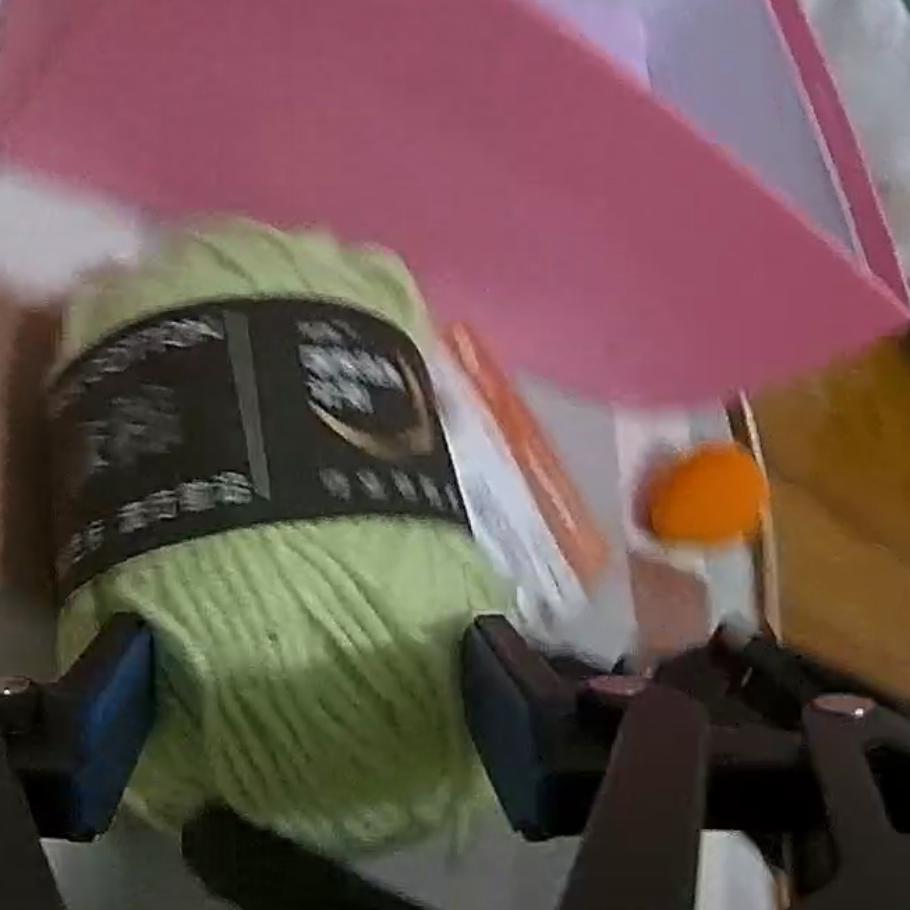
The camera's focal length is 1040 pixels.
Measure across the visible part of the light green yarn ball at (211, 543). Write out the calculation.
Actual span ≈ 6.7 cm
Edges: (56, 549), (474, 534)
Span in pixels = √((474 − 56)² + (549 − 534)²) = 418 px
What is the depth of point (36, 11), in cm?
21.7
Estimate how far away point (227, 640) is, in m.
0.143
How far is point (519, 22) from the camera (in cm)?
19.0
